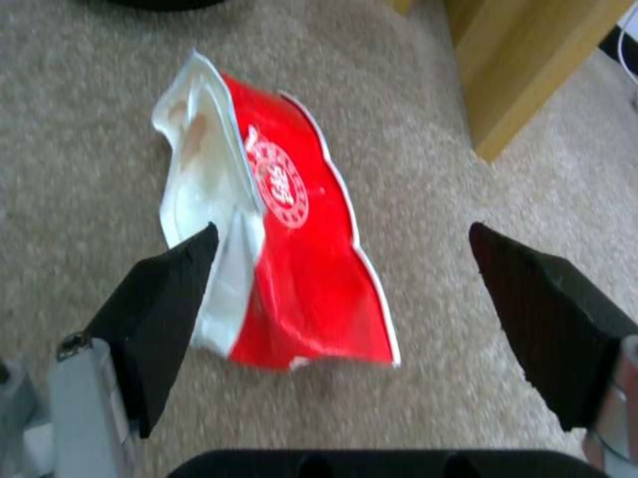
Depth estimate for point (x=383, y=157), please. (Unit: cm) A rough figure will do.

28 cm

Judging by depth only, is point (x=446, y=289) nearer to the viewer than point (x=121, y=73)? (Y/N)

N

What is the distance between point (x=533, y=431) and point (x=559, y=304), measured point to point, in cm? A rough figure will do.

19 cm

